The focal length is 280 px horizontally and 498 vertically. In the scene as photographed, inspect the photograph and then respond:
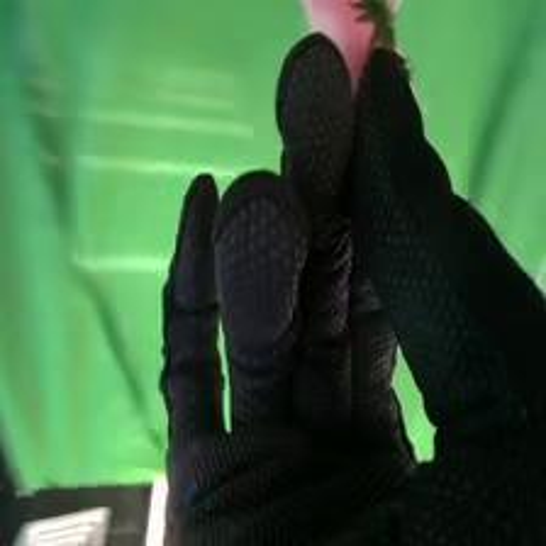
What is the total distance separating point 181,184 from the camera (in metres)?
0.419

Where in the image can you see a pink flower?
[337,28]

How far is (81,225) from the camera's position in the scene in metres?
0.418
